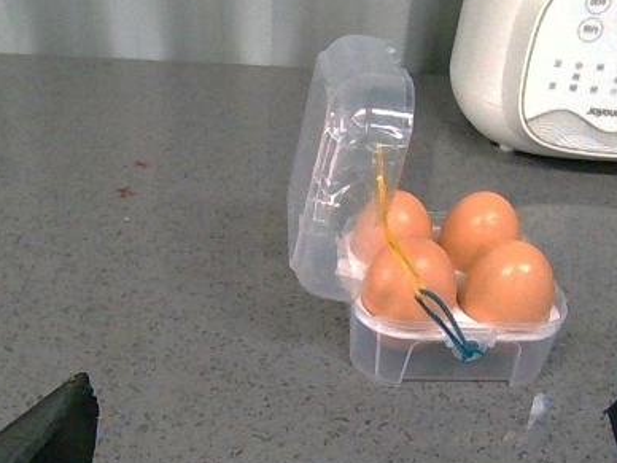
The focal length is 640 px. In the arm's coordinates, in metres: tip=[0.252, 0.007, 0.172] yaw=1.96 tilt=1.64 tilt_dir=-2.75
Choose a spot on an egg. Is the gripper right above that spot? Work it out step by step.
Egg: pixel (509, 285)
Where the gripper would land: below the picture
Error right in the picture ≈ 0.085 m
Error up in the picture ≈ 0.161 m
Picture right, in the arm's axes = (cos(yaw), sin(yaw)) = (cos(1.96), sin(1.96)) = (-0.379, 0.925)
Picture up, in the arm's axes = (-sin(yaw), cos(yaw)) = (-0.925, -0.379)
Move = error right × picture right + error up × picture up = 0.085 × (-0.379, 0.925) + 0.161 × (-0.925, -0.379) = (-0.181, 0.018) m
Target = tip + move = (0.252, 0.007) + (-0.181, 0.018) = (0.071, 0.025) m
Length of the move = √((-0.181)² + 0.018²) = 0.182 m
Lined up (within 0.02 m)? 0.182 ≥ 0.02, so no
